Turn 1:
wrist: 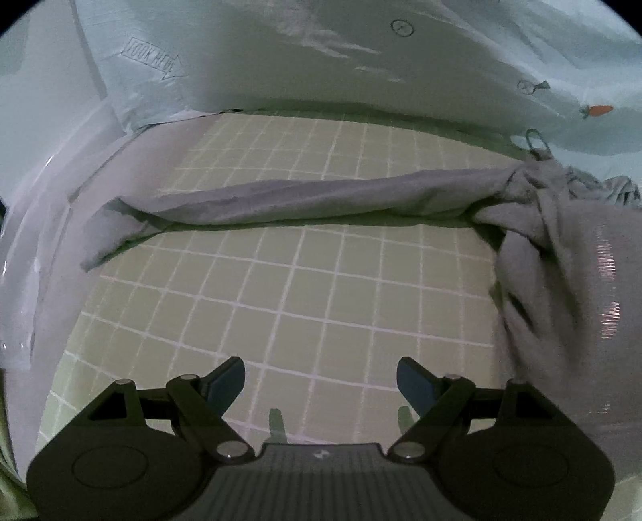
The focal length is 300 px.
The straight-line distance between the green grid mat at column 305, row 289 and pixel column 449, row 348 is 0.13 m.
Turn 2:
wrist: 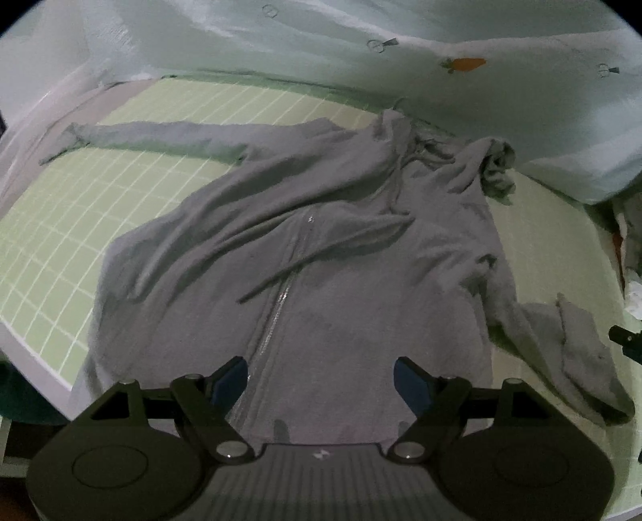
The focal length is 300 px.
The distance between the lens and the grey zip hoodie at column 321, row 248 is 0.25 m.
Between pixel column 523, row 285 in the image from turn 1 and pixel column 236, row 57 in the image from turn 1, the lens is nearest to pixel column 523, row 285 in the image from turn 1.
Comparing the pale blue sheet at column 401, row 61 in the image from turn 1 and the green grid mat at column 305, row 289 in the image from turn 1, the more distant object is the pale blue sheet.
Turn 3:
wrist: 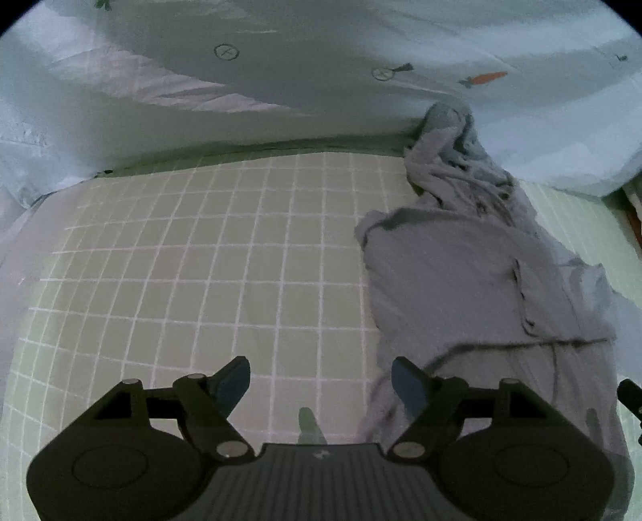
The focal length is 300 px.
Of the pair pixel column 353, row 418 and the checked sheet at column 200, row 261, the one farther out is the checked sheet at column 200, row 261.
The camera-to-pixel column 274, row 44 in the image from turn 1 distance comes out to 0.32 m.
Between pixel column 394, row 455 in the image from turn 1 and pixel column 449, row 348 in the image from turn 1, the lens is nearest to pixel column 394, row 455 in the image from turn 1.
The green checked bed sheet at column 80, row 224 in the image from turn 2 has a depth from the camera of 0.28 m.
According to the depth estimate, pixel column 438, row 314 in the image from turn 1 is 0.24 m from the camera.
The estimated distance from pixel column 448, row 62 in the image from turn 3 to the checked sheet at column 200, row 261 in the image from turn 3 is 0.39 m.
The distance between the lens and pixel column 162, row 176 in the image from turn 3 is 0.39 m.
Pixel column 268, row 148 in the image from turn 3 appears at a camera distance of 0.42 m.
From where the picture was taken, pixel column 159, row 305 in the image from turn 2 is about 0.22 m away.
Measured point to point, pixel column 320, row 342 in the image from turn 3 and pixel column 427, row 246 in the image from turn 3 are 0.14 m apart.
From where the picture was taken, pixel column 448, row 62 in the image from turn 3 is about 0.27 m away.
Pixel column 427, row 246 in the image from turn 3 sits 0.29 m from the camera.
